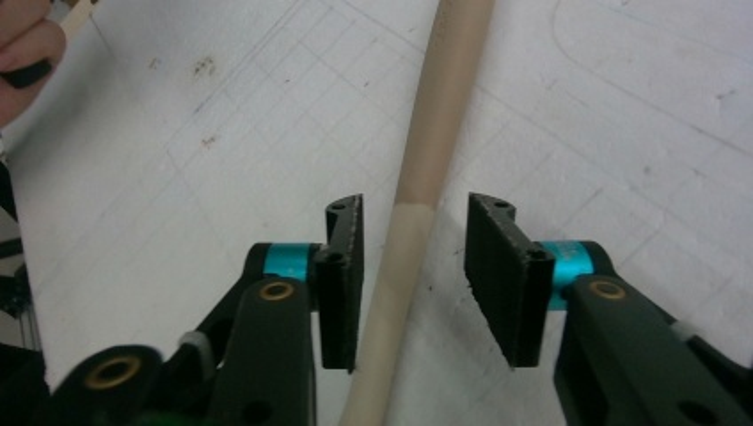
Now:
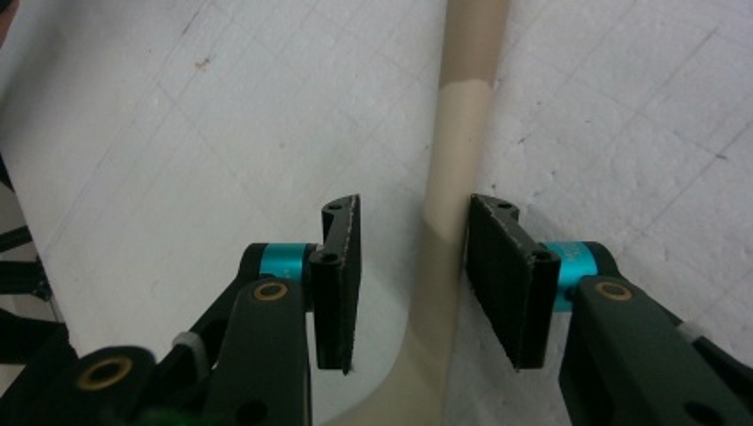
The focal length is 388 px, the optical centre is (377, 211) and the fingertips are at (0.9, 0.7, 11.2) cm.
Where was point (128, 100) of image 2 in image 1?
[138, 161]
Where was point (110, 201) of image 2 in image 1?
[108, 249]
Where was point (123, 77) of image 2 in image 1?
[137, 140]
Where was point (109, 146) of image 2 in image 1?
[114, 199]
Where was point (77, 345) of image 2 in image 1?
[52, 382]
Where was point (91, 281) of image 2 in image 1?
[77, 321]
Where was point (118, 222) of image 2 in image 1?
[111, 270]
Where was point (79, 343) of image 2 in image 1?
[54, 381]
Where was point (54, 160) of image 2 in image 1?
[61, 203]
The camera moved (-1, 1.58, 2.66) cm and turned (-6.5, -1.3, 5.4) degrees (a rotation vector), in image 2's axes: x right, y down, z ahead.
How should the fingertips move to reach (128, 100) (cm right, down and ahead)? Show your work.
Match in image 1: (138, 161)
Lens distortion: small
Corrected for the turn = (138, 161) rotated by (6.5, 1.3, -5.4) degrees = (140, 139)
Parallax in y = 139 - 100 = 39 px
Pixels from centre = 139 - 211 = -72 px
Depth = (focal length × move down - pixels from centre × move ahead) / parallax = (388 × 1.58 - (-72) × 2.66) / 39 = (613.04 - (-191.52)) / 39 = 804.56 / 39 = 20.6 cm
Right of the camera = (x - centre x) × depth / focal length = (128 - 377) × 20.6 / 388 = -13.2 cm
Down from the camera = (y - centre y) × depth / focal length = (100 - 211) × 20.6 / 388 = -5.9 cm
Offset = (right, down, depth) - fingertips = (-13.2, -5.9, 20.6) - (0.9, 0.7, 11.2) = (-14.1, -6.6, 9.4) cm
Between the fingers? no
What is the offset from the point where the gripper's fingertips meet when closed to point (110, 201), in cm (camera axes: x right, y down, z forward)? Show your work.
Match in image 1: (108, 249)
Lens distortion: small
Corrected for the turn = (108, 249) rotated by (6.5, 1.3, -5.4) degrees = (126, 229)
Parallax in y = 229 - 201 = 28 px
Pixels from centre = 229 - 211 = 18 px
Depth = (focal length × move down - pixels from centre × move ahead) / parallax = (388 × 1.58 - 18 × 2.66) / 28 = (613.04 - 47.88) / 28 = 565.16 / 28 = 20.2 cm
Right of the camera = (x - centre x) × depth / focal length = (110 - 377) × 20.2 / 388 = -13.9 cm
Down from the camera = (y - centre y) × depth / focal length = (201 - 211) × 20.2 / 388 = -0.5 cm
Offset = (right, down, depth) - fingertips = (-13.9, -0.5, 20.2) - (0.9, 0.7, 11.2) = (-14.8, -1.2, 9.0) cm
Between the fingers? no
